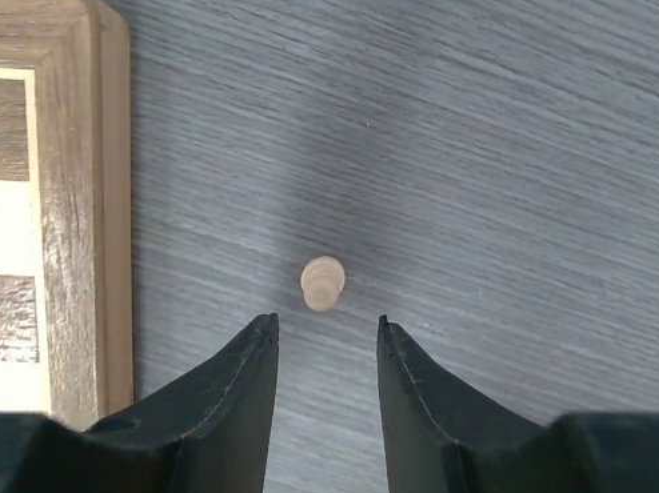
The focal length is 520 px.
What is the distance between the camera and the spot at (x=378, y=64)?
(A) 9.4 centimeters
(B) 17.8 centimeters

(B)

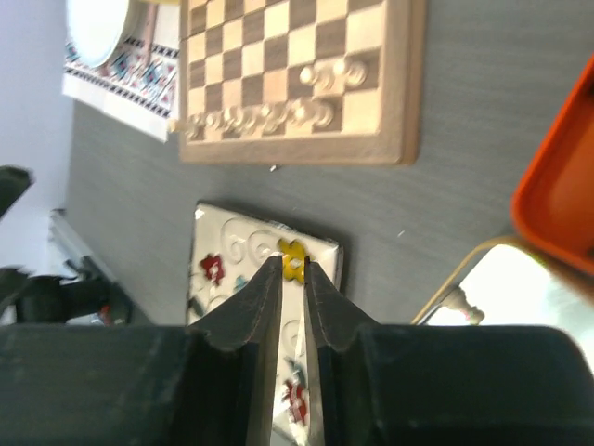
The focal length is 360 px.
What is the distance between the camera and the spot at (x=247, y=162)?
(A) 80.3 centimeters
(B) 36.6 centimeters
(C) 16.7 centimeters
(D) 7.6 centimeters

(B)

